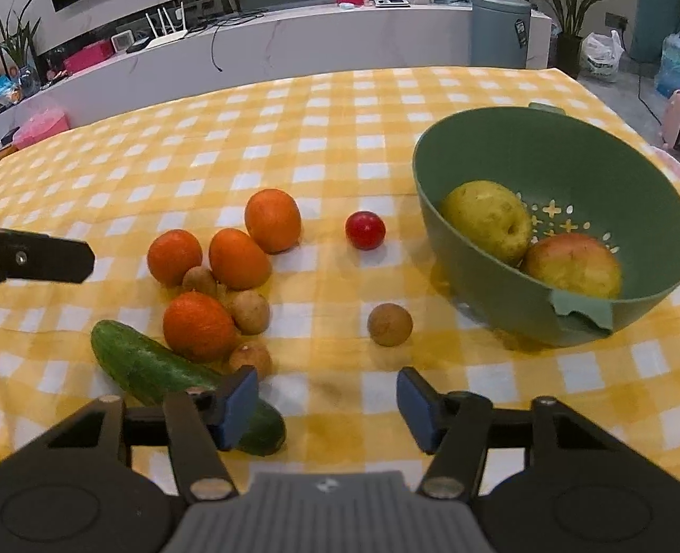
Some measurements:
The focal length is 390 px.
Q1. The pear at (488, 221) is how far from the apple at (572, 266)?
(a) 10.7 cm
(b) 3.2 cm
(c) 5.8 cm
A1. c

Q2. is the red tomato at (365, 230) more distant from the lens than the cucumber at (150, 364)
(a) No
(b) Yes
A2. b

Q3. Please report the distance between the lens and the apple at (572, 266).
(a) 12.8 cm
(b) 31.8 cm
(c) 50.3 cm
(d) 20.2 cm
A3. d

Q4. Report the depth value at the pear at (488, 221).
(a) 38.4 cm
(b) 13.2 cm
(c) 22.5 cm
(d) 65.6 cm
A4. c

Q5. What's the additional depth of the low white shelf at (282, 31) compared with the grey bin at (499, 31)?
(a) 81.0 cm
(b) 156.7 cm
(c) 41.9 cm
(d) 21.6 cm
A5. d

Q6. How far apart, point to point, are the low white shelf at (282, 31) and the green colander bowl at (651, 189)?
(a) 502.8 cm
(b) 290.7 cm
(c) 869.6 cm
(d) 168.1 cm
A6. d

